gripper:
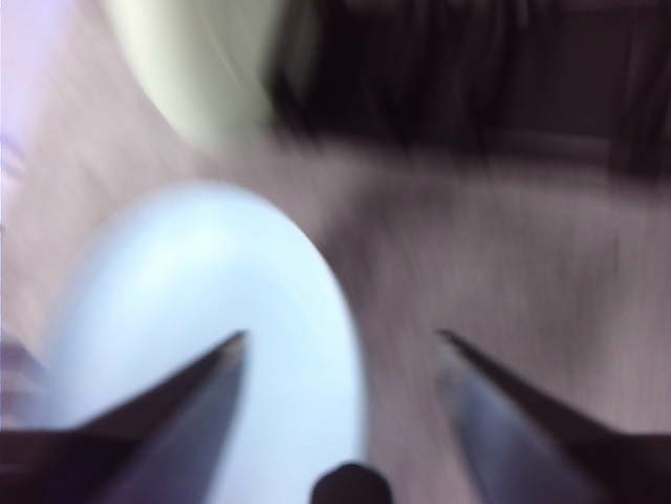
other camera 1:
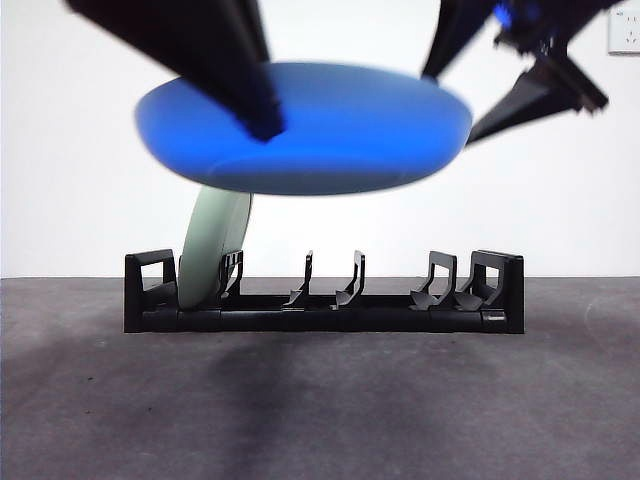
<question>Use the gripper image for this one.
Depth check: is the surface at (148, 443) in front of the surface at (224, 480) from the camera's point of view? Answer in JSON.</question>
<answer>{"value": true}</answer>
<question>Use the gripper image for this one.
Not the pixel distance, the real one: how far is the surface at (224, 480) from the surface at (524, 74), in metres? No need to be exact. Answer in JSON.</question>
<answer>{"value_m": 0.30}</answer>
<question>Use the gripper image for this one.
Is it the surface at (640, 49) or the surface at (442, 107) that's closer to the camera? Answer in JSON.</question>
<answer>{"value": "surface at (640, 49)"}</answer>
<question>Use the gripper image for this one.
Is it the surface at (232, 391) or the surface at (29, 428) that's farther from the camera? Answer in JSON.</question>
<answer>{"value": "surface at (29, 428)"}</answer>
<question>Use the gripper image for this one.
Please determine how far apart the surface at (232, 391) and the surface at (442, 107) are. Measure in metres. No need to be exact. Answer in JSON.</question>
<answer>{"value_m": 0.26}</answer>
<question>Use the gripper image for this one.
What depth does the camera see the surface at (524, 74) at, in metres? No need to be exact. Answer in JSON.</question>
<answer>{"value_m": 0.30}</answer>
